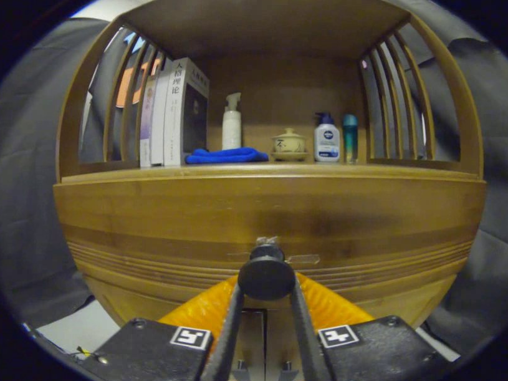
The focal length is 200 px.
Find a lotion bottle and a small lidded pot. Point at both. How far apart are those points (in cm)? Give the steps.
Lotion bottle: pixel (327, 138), depth ≈ 44.7 cm
Small lidded pot: pixel (289, 143), depth ≈ 41.1 cm
Difference across the image ≈ 10.2 cm
Depth difference = 44.7 - 41.1 = 3.6 cm
Total distance = sqrt(difference across the image^2 + depth difference^2) = sqrt(10.2^2 + 3.6^2) = 10.8 cm
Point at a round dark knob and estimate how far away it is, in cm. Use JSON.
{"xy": [266, 276], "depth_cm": 11.7}
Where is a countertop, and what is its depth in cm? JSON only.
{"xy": [411, 171], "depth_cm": 14.3}
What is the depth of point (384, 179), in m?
0.141
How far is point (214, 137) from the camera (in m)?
0.480
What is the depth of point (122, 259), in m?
0.161
